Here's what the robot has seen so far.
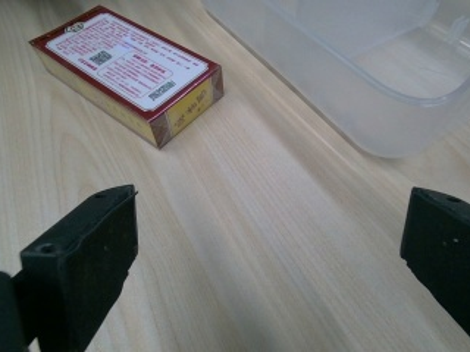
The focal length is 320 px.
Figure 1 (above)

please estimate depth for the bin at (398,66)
Approx. 8.5 inches
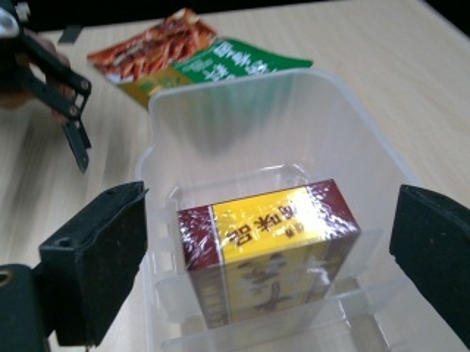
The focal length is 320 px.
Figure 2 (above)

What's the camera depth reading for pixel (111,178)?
Approx. 11.1 inches
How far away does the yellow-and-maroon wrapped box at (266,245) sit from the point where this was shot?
Approx. 4.0 inches
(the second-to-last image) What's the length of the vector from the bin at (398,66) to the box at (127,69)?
Approx. 7.0 inches
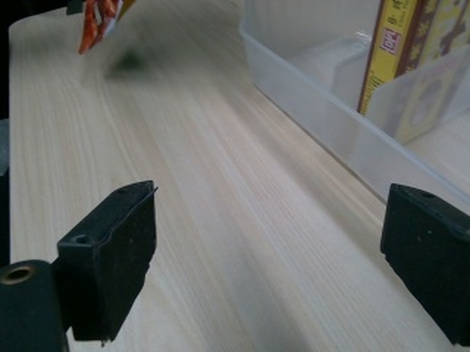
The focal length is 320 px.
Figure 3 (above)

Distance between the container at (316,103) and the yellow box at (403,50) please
Approx. 2.0 inches
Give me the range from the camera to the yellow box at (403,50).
Approx. 6.0 inches
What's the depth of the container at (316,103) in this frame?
Approx. 7.4 inches
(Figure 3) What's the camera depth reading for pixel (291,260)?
Approx. 6.7 inches
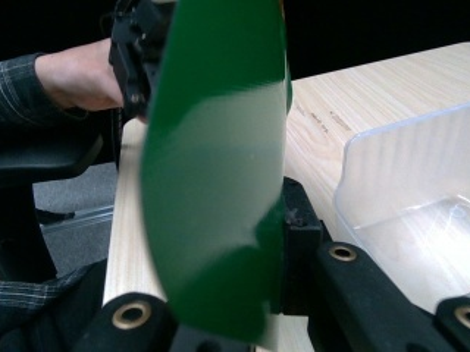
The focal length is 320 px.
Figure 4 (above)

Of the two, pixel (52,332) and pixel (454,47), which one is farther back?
Pixel (454,47)
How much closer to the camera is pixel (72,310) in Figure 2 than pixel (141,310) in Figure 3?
3.9 inches
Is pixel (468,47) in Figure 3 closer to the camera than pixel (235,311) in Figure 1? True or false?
False
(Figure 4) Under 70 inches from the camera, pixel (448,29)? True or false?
True
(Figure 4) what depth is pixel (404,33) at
Approx. 37.5 inches
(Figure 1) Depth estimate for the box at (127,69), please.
Approx. 7.4 inches
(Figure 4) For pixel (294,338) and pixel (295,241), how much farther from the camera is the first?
Approx. 5.5 inches
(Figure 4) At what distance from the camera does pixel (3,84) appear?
Approx. 12.5 inches
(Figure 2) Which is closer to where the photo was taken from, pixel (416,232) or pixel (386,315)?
Pixel (416,232)
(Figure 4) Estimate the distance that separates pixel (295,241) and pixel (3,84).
Approx. 14.1 inches
